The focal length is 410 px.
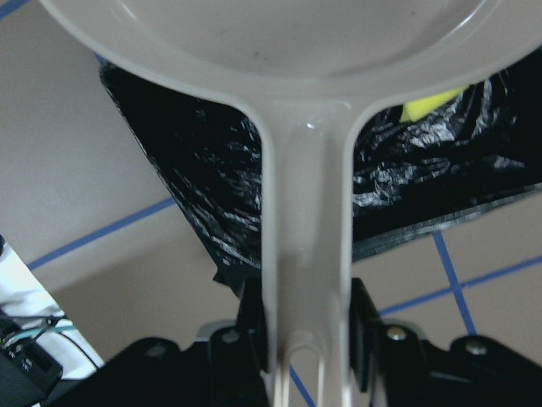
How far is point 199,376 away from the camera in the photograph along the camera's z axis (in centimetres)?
10.1

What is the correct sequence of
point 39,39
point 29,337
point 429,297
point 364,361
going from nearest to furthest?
point 364,361, point 39,39, point 429,297, point 29,337

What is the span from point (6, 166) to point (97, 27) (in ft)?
1.263

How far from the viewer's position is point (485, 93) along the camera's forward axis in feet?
1.244

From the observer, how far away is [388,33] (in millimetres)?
191

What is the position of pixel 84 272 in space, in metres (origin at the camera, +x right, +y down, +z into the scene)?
(-0.233, 0.087, 0.516)

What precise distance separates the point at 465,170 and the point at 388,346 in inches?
12.50

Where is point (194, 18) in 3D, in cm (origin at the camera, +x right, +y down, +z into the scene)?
(-3.5, -8.6, 19.0)

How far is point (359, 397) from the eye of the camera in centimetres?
32.3

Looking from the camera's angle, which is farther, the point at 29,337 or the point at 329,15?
the point at 29,337

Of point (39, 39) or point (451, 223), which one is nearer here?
point (451, 223)

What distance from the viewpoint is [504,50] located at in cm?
16.1

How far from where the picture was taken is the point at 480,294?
49.3 cm

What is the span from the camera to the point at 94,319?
54.6cm

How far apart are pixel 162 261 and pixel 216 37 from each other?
35.9cm

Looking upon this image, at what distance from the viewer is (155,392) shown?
3.84 inches

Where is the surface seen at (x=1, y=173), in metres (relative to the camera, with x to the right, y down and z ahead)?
(-0.306, -0.034, 0.468)

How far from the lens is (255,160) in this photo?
38.3 cm

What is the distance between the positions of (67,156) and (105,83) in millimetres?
168

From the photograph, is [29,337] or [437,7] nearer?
[437,7]

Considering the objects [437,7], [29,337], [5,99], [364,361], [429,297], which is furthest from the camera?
[29,337]

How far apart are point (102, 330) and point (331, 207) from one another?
0.505 m

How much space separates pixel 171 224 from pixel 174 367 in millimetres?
388
